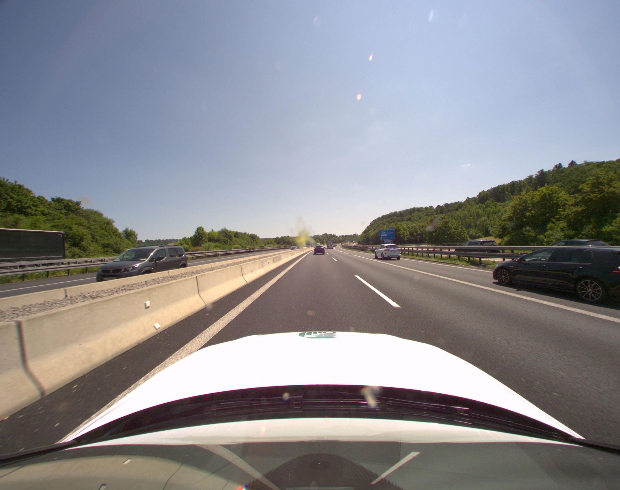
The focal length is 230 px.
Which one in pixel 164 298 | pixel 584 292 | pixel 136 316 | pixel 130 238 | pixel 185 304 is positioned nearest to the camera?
pixel 136 316

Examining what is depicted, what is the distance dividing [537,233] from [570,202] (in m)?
4.67

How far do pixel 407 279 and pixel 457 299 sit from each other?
376 cm

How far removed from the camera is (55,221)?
35.6 m

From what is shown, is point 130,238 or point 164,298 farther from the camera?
point 130,238

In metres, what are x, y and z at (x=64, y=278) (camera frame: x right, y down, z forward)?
(-16.75, 2.28, 15.53)

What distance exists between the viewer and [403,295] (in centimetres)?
707

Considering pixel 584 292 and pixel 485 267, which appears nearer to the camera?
pixel 584 292

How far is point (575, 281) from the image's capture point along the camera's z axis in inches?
247

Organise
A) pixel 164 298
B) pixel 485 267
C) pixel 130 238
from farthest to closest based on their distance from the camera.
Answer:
pixel 130 238 → pixel 485 267 → pixel 164 298

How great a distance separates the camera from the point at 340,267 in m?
16.4

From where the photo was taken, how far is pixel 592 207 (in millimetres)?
24862

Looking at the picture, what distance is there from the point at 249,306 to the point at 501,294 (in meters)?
7.34

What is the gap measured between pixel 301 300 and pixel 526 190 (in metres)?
45.4

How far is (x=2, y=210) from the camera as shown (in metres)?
35.0

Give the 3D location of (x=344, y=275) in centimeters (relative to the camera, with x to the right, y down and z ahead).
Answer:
(153, 159, 1187)

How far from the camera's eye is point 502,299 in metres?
6.31

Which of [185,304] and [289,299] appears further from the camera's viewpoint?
[289,299]

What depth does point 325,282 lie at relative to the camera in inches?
375

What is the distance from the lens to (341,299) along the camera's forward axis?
6572mm

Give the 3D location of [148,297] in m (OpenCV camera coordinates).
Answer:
(-3.03, 0.97, 4.24)

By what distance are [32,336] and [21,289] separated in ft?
46.4

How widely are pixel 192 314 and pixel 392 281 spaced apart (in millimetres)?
7703
